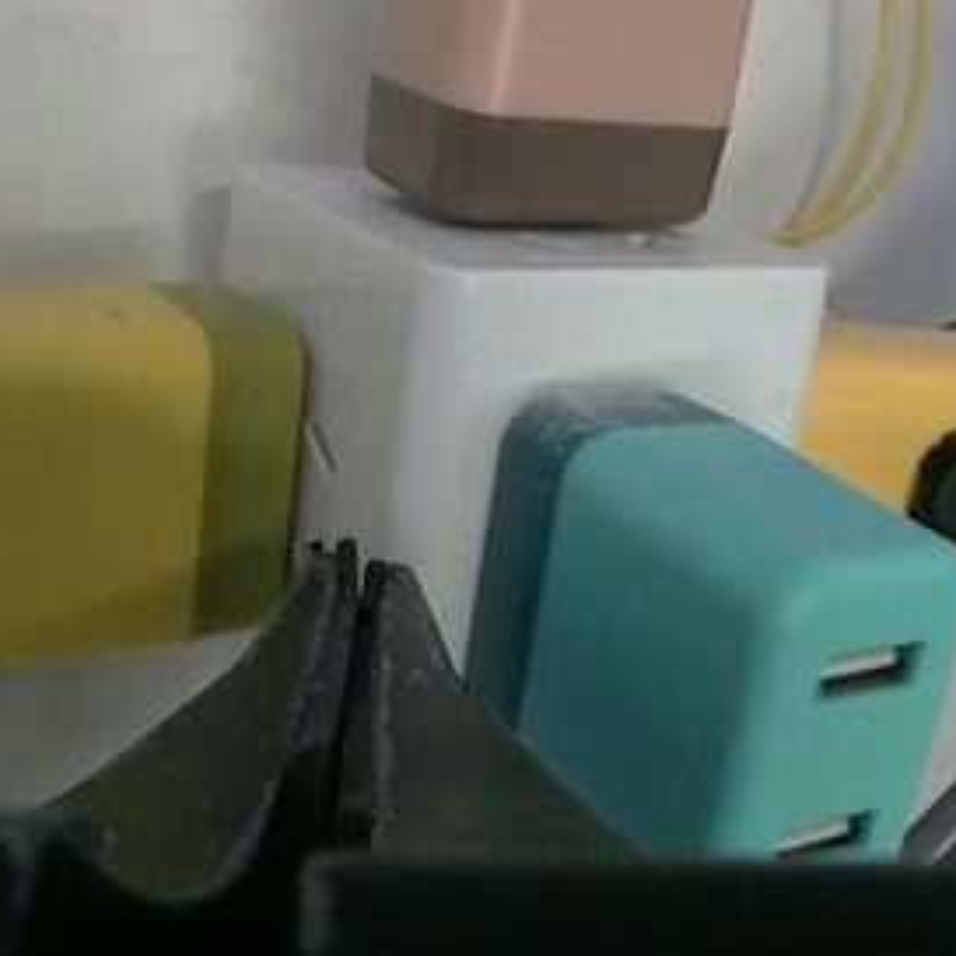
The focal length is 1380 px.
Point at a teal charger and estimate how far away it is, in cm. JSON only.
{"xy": [719, 646], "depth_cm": 11.9}
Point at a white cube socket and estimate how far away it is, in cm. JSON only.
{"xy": [439, 327], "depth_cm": 14.2}
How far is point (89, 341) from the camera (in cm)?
14.5
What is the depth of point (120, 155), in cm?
19.3
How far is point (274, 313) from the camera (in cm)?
16.2
